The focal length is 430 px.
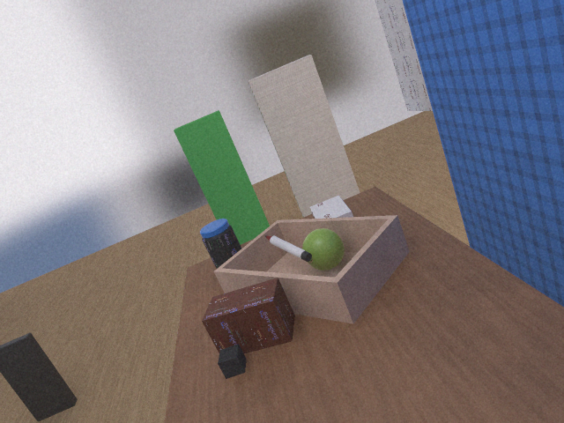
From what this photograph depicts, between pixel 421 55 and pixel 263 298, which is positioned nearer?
pixel 263 298

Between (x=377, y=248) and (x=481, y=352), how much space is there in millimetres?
236

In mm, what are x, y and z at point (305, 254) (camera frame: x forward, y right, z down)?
(785, 42, 77)

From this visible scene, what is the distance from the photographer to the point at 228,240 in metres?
0.994

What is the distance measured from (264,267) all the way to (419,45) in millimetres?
647

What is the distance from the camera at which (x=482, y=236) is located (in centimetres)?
114.6

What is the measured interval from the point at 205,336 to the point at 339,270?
10.69 inches

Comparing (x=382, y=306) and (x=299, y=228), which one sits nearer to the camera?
(x=382, y=306)

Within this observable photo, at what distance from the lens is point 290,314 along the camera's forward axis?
707 mm

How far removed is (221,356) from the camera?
65.0cm

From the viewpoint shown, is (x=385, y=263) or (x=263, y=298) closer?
(x=263, y=298)

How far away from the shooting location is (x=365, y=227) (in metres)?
0.799

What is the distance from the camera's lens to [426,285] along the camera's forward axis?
2.199ft

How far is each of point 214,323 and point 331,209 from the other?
0.460 meters

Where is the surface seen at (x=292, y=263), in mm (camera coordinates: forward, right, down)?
(912, 21, 108)

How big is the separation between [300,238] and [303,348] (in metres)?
0.321

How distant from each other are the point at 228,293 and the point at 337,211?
38.7 cm

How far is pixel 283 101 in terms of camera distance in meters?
2.350

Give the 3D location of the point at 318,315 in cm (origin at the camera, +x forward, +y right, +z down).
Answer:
(69.8, 5.9, 16.7)

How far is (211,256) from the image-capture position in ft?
3.315

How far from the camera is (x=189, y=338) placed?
797 mm

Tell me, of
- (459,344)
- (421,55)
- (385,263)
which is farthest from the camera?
(421,55)

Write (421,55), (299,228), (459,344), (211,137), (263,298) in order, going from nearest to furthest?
(459,344) < (263,298) < (299,228) < (421,55) < (211,137)
